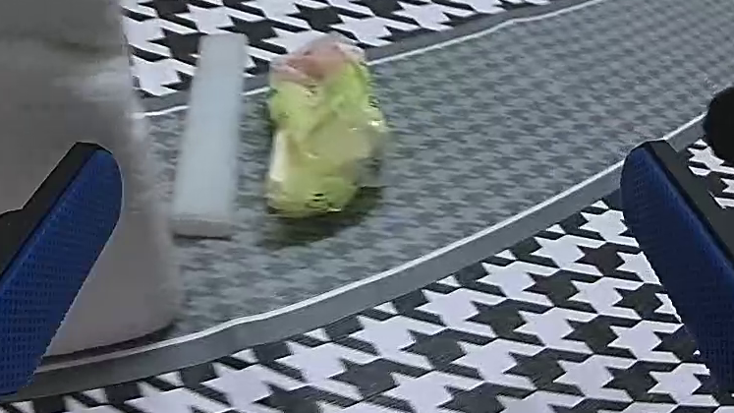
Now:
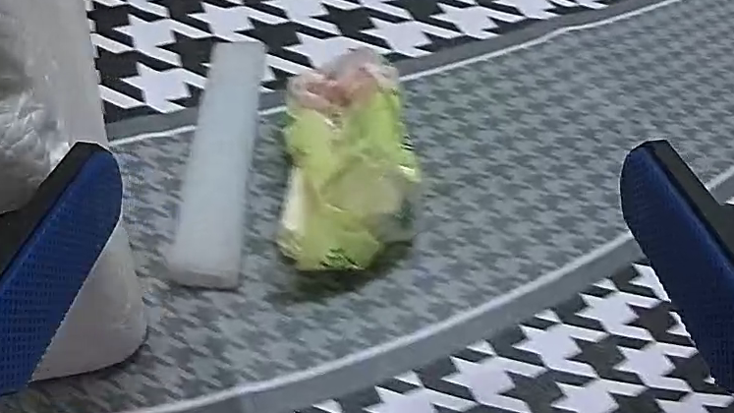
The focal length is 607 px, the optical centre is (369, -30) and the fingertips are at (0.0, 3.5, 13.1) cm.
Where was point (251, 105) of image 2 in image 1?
[236, 88]
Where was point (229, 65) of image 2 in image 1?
[215, 55]
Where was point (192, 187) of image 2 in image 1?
[187, 155]
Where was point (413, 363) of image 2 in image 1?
[389, 295]
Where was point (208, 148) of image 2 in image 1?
[200, 123]
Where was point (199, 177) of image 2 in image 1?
[193, 146]
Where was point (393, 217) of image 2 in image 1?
[365, 164]
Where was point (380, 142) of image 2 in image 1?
[352, 99]
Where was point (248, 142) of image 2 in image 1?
[235, 117]
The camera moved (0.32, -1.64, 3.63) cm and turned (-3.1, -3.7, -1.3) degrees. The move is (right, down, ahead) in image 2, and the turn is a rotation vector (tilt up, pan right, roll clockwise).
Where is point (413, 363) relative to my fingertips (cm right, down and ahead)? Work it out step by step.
Match in image 1: (389, 295)
Lens distortion: too large to triangulate
Estimated depth: about 15.0 cm
Right of the camera: about 1.3 cm
Down from the camera: about 11.5 cm
Offset = (right, down, depth) - fingertips = (1.3, 11.5, 15.0) - (0.0, 3.5, 13.1) = (1.3, 8.0, 1.9) cm
If I closed now, would that point be between the fingertips? no
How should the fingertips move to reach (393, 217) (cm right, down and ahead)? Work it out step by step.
Match in image 1: (365, 164)
Lens distortion: too large to triangulate
Estimated depth: about 16.3 cm
Right of the camera: about 0.7 cm
Down from the camera: about 7.0 cm
Offset = (right, down, depth) - fingertips = (0.7, 7.0, 16.3) - (0.0, 3.5, 13.1) = (0.7, 3.5, 3.2) cm
If I closed now, would that point be between the fingertips? no
